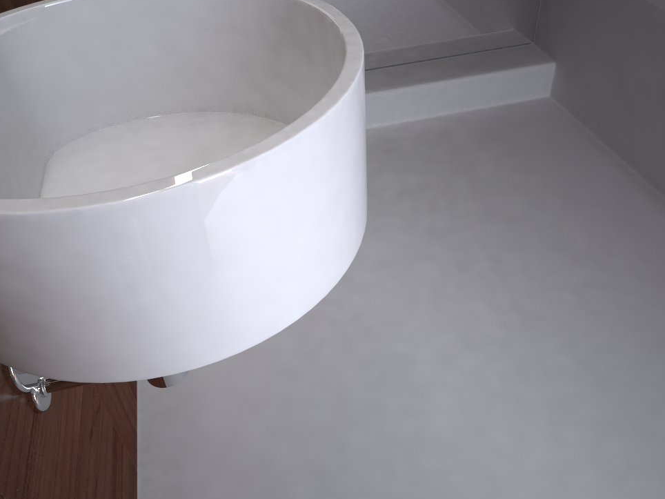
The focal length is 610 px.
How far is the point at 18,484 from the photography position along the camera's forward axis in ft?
2.12

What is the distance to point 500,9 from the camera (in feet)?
6.88

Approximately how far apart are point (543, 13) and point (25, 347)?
2.12 metres

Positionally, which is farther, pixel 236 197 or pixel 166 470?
pixel 166 470

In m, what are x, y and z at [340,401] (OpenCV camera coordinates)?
(0.02, 0.31, 1.27)

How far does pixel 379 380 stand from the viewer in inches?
51.4

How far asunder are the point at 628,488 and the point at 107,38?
1109 millimetres

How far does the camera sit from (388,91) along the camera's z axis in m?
2.02

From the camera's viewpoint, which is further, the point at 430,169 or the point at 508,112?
the point at 508,112

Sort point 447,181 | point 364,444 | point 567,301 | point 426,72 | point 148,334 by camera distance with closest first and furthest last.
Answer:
1. point 148,334
2. point 364,444
3. point 567,301
4. point 447,181
5. point 426,72

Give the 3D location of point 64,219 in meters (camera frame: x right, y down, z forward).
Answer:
(-0.16, -0.02, 0.36)

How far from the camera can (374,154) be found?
196 centimetres

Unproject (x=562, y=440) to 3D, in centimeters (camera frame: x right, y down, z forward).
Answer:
(44, 37, 118)

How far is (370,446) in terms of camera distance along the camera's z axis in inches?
46.9

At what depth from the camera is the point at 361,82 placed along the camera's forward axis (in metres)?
0.48

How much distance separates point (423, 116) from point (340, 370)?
1.10 metres

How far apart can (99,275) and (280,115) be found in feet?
1.25

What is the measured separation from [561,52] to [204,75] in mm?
1684

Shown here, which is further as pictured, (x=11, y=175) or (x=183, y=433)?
(x=183, y=433)

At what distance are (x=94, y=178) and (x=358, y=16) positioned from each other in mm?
1537

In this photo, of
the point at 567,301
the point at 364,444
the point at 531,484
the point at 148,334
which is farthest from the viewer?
the point at 567,301

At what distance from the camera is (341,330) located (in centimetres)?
142

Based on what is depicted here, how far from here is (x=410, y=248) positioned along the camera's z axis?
162 cm
